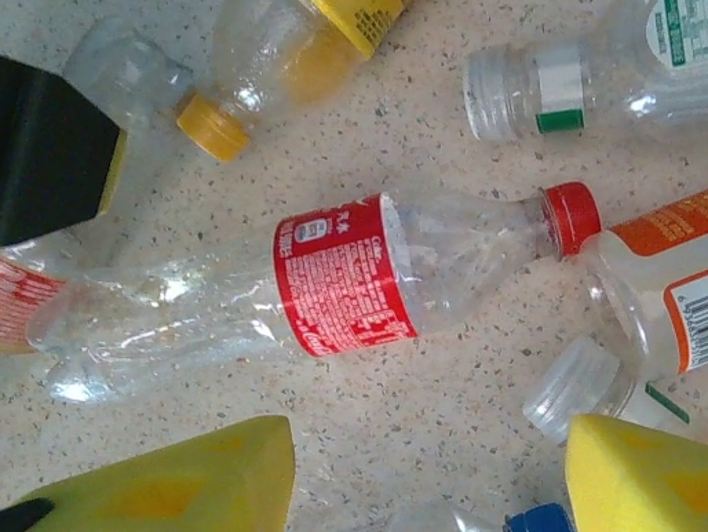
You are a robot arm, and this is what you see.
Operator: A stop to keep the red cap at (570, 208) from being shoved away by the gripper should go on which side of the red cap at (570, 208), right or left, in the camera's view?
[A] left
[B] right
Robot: B
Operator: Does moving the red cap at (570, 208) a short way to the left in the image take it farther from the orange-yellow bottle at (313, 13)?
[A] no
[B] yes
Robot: A
